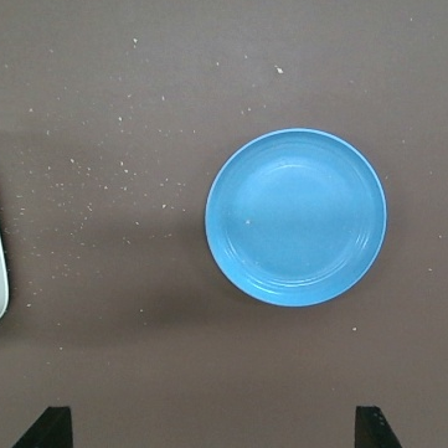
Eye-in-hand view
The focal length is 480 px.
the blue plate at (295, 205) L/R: right
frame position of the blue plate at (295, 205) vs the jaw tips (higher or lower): higher
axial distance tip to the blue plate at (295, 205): 15in
